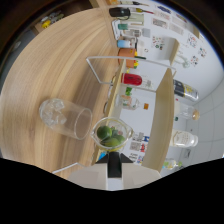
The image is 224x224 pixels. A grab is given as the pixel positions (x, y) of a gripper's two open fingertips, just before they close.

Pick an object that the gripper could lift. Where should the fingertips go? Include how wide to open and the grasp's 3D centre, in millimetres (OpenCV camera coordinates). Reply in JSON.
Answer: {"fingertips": [[66, 140], [78, 100]], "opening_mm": 86, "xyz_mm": [-79, 16, 159]}

